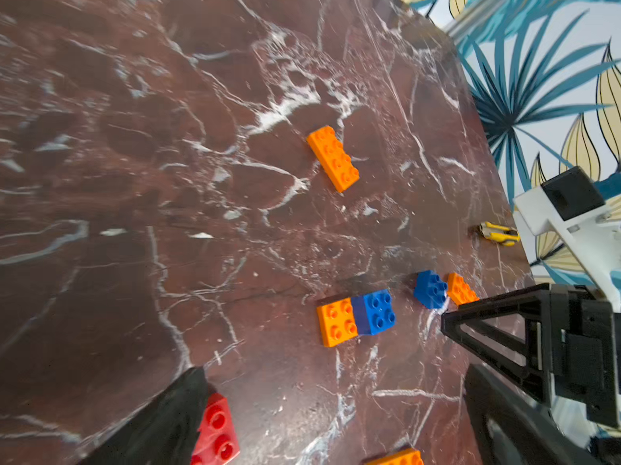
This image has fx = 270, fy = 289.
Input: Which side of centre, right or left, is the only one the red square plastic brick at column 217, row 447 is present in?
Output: Left
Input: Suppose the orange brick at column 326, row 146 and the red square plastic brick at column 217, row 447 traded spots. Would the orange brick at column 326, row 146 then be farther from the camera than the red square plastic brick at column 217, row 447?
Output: No
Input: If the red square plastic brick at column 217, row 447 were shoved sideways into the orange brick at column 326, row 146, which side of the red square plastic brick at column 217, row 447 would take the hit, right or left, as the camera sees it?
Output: Right
